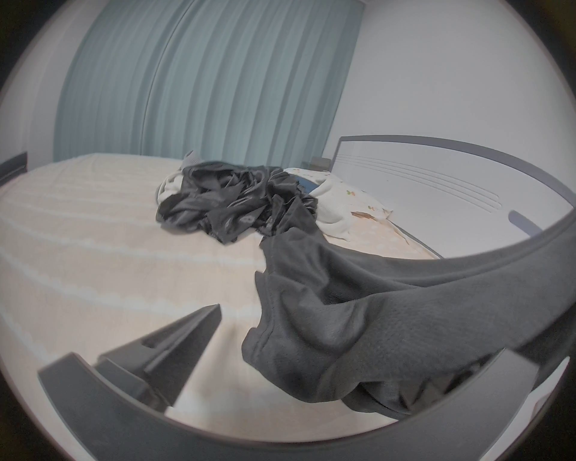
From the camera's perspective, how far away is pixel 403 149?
0.589 m

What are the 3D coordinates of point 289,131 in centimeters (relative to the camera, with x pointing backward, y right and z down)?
(-131.1, 2.0, -92.6)

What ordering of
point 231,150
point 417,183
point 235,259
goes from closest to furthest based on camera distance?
point 235,259
point 417,183
point 231,150

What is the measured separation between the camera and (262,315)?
13.6cm

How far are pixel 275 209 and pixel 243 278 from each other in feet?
0.531

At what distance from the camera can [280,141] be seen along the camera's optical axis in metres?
1.338

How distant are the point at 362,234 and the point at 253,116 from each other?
1.325 meters

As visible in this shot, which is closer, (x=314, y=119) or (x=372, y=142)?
(x=372, y=142)

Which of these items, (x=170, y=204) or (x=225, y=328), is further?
(x=170, y=204)

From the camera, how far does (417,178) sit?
0.525 m

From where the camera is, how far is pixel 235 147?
48.92 inches

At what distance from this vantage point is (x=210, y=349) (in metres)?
0.094

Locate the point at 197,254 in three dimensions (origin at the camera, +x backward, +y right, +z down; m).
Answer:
(-0.185, -0.117, 0.032)

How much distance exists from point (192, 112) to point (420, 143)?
1.601 metres

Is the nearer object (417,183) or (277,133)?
(417,183)

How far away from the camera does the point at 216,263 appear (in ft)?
0.604

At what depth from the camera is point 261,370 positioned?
91 millimetres

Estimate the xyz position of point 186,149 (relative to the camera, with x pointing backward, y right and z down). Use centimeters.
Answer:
(-113.1, -88.2, -71.5)

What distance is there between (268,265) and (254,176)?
0.659ft

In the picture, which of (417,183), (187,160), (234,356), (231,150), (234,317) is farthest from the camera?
(231,150)

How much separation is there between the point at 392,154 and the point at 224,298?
915 millimetres

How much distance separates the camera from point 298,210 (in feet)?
0.870

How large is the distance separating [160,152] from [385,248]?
1742 millimetres
